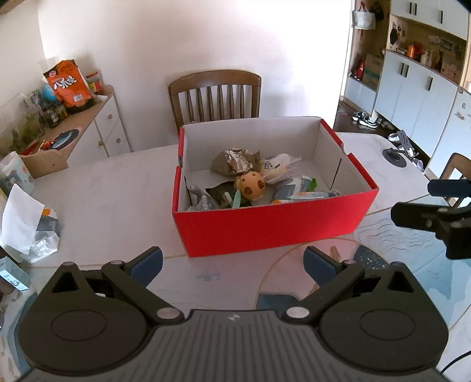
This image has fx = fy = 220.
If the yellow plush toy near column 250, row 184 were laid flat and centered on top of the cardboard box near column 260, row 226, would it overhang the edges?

no

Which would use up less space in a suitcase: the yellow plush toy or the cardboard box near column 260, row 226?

the yellow plush toy

